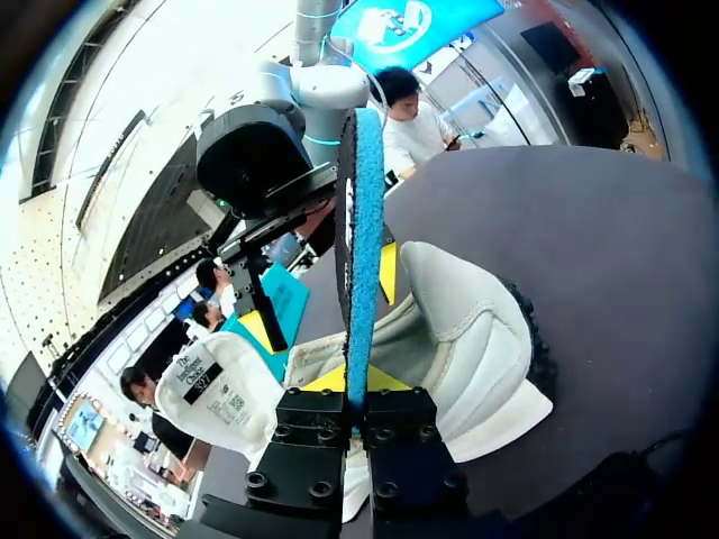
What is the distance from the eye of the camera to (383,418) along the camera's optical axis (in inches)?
2.70

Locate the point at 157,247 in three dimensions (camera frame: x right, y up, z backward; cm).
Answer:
(-603.2, 83.1, -527.2)

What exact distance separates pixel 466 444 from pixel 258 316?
15.9 centimetres

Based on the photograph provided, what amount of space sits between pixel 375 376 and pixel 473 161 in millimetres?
555

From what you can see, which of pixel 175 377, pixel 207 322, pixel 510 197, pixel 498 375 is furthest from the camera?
pixel 207 322

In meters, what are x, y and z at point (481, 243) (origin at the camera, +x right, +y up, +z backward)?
(0.153, 0.039, -0.263)

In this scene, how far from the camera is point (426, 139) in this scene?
1.06 meters

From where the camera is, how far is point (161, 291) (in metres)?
5.21

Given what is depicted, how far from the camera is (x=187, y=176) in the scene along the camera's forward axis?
4832 mm

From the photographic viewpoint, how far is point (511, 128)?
1316mm

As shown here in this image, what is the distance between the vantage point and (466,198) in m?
0.37

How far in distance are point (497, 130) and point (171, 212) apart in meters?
7.75

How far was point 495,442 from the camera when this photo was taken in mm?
94

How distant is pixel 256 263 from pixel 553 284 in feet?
0.81

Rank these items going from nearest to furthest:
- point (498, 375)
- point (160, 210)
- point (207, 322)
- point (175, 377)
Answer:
point (498, 375) → point (175, 377) → point (207, 322) → point (160, 210)

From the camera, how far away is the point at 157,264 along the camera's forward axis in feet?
17.39

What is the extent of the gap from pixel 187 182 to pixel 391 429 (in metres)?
7.30

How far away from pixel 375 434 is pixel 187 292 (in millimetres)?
7563

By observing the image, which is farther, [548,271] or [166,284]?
[166,284]

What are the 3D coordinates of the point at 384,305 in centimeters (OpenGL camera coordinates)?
(3.9, -4.4, -33.7)

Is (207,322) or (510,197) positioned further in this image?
(207,322)

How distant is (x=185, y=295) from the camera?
5619mm

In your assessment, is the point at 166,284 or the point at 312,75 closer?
the point at 312,75
